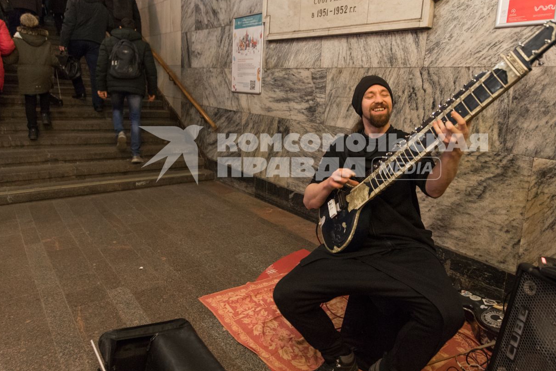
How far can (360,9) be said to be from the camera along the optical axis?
10.5 feet

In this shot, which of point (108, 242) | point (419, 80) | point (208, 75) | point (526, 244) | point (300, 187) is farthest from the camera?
point (208, 75)

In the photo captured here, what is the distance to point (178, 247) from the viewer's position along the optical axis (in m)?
3.44

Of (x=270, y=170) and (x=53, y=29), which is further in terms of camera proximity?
(x=53, y=29)

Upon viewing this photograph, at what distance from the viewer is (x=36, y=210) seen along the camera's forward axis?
4.30m

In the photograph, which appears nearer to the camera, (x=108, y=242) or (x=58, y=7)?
(x=108, y=242)

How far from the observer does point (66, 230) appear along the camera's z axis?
148 inches

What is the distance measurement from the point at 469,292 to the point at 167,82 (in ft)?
21.4

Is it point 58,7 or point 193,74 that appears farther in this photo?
point 58,7

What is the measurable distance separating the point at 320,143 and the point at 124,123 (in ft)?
13.0

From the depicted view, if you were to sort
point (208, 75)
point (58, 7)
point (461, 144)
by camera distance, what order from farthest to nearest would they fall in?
point (58, 7) > point (208, 75) > point (461, 144)

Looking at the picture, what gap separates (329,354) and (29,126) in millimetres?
5073

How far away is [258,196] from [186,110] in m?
2.62

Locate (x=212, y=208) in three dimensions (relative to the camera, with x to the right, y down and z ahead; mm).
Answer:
(-742, 256, 4504)

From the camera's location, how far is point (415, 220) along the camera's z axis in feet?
6.22

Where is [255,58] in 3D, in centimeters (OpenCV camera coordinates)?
(-27, -165, 470)

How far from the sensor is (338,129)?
3.66 meters

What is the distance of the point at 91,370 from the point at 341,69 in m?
2.98

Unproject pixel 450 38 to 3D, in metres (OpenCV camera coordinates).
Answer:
(1.29, -1.10, 2.58)

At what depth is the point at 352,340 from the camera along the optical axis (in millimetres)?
2069

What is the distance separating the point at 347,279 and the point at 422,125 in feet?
2.58

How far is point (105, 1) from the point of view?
619cm

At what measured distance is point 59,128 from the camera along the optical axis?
5.65 meters
